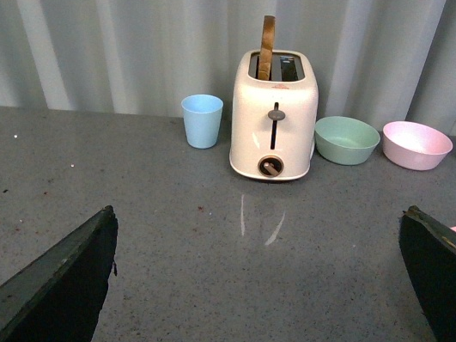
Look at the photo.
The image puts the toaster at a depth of 49.0 centimetres.
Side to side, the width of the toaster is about 12.6 centimetres.
